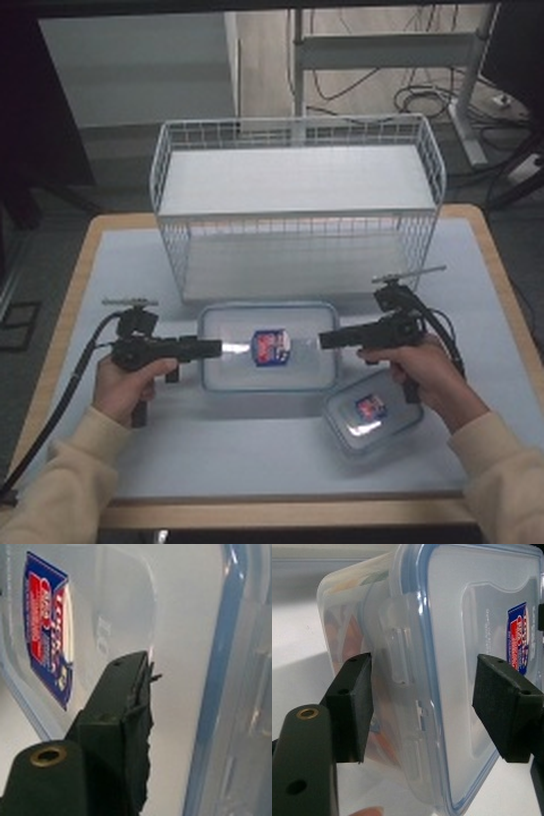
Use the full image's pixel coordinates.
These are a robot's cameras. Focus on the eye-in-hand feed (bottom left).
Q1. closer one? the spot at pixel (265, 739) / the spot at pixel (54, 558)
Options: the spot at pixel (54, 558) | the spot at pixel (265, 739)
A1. the spot at pixel (265, 739)

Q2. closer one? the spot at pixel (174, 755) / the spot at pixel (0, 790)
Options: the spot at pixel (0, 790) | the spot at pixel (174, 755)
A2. the spot at pixel (174, 755)

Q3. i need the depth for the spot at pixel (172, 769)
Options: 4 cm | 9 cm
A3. 9 cm

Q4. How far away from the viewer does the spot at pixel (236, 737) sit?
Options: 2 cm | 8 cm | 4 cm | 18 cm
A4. 8 cm

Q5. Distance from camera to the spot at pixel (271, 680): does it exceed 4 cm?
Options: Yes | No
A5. Yes

